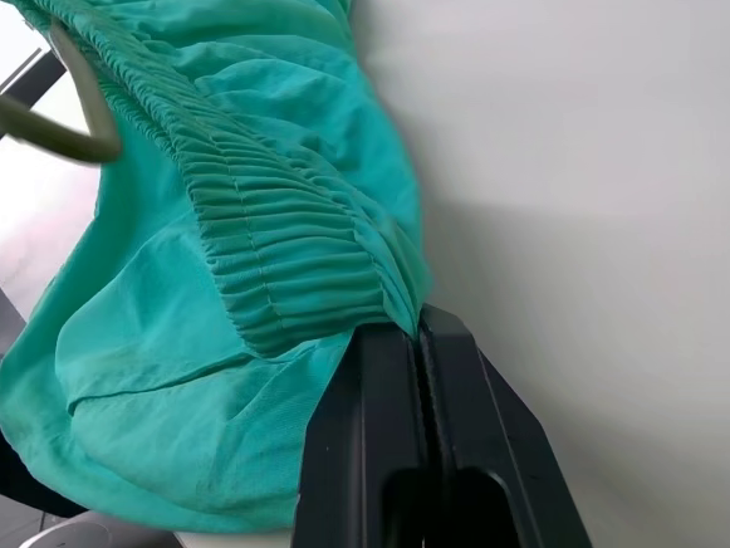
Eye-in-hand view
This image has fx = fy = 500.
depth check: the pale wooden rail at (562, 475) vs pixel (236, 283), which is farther not in frame
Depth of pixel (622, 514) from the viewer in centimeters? 10.9 cm
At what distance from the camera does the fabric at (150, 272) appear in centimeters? 17.3 cm
